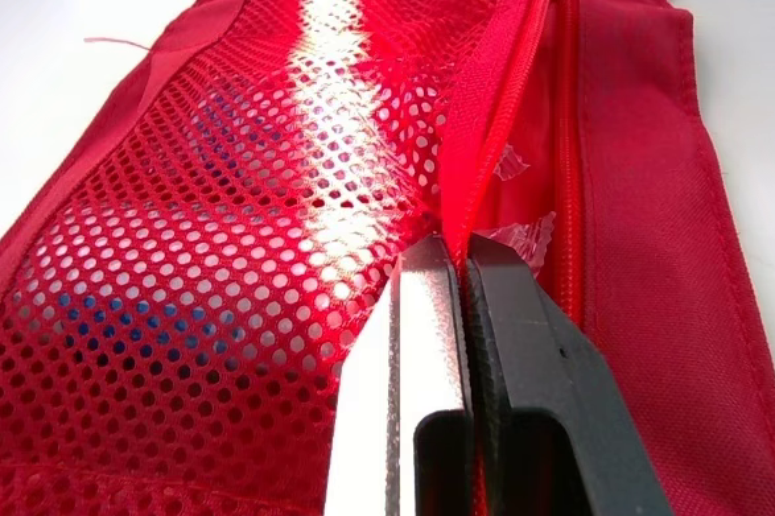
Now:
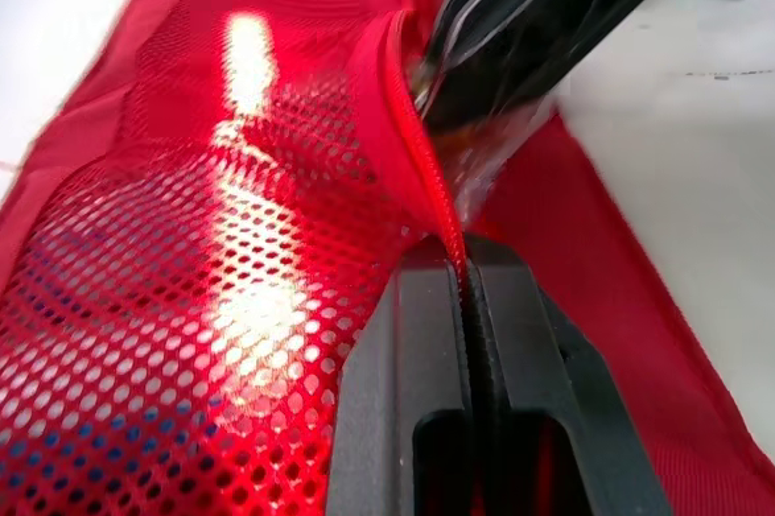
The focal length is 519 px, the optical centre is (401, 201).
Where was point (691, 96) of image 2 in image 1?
out of view
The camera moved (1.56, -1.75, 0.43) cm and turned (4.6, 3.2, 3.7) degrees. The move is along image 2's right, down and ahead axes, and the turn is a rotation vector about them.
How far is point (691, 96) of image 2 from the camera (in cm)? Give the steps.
Same point in image 1: out of view, so can't triangulate
Estimated depth: about 16.1 cm
